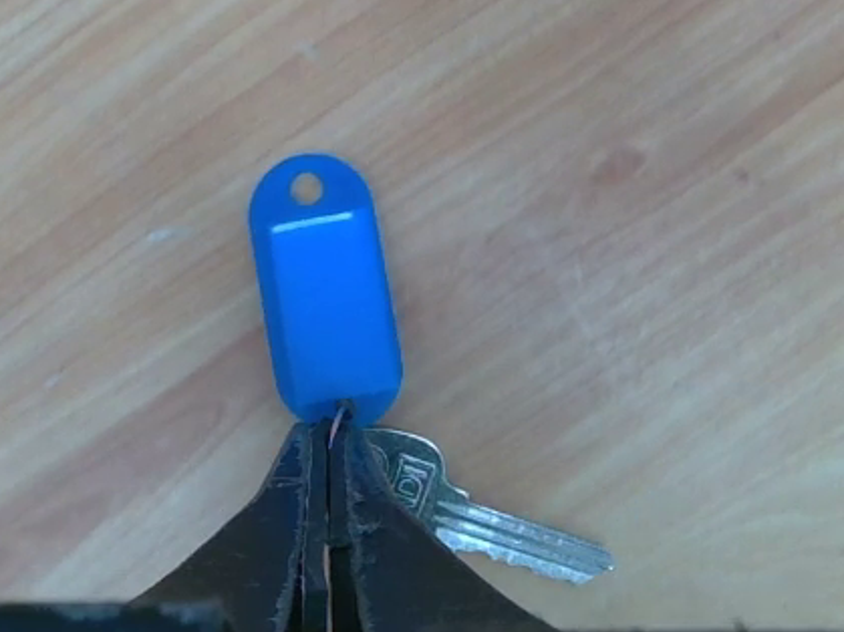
Versus the key, is the blue plastic tag further right or further left in the image?
left
Is the blue plastic tag more than 0.9 cm wide from edge to edge?
Yes.
Down or up: in the picture, where is the blue plastic tag compared with the key?
up
